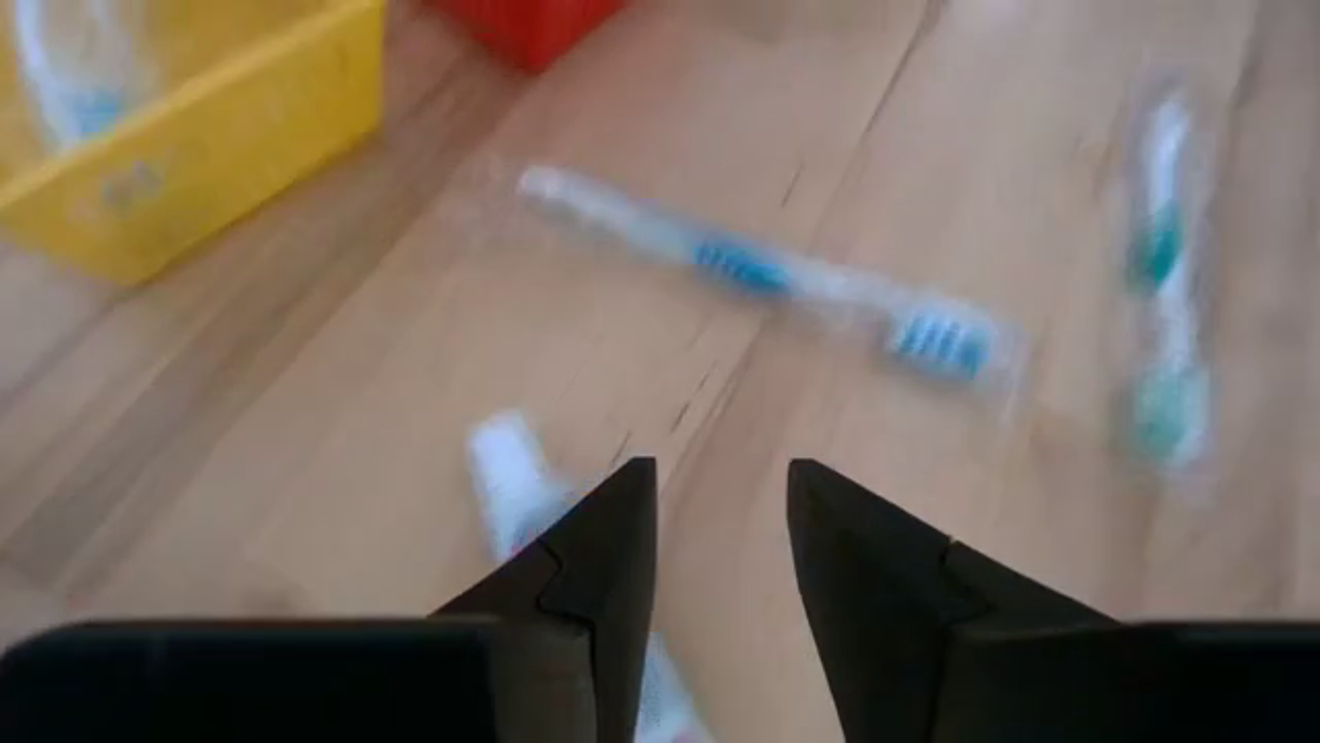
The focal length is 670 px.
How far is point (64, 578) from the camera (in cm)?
15.8
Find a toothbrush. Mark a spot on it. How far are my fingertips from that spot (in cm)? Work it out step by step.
Where the fingertips would meet: at (727, 494), depth ≈ 11.0 cm
Toothbrush: at (945, 339), depth ≈ 21.1 cm
Ahead = object depth − fingertip depth = 21.1 − 11.0 = 10.1 cm
Right of the fingertips ≈ 7.8 cm
Down from the fingertips ≈ -3.1 cm
Distance = √(ahead² + right² + down²) = √(10.1² + 7.8² + (-3.1)²) = 13.1 cm
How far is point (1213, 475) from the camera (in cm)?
22.0
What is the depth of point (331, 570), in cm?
16.8
